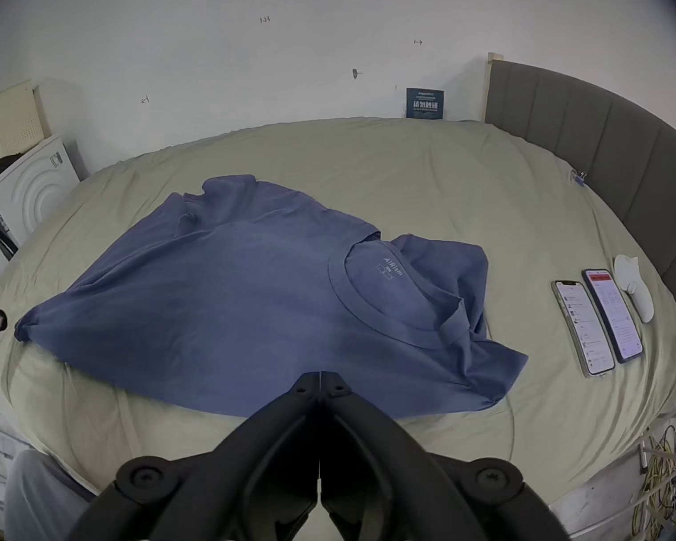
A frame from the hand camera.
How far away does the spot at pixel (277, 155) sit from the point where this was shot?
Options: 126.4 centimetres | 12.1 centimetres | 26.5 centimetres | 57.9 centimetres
57.9 centimetres

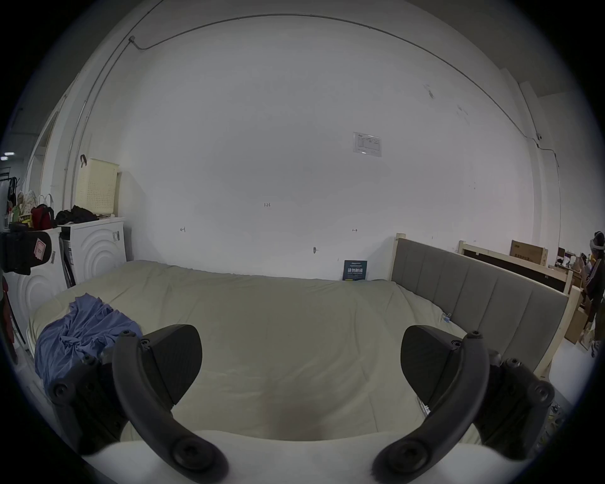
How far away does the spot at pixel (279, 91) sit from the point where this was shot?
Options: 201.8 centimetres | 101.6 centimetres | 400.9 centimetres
101.6 centimetres

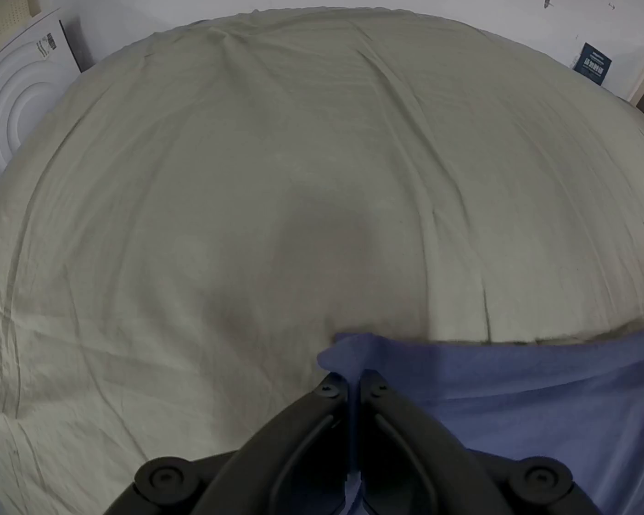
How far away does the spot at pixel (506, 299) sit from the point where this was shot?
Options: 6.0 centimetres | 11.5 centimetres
11.5 centimetres

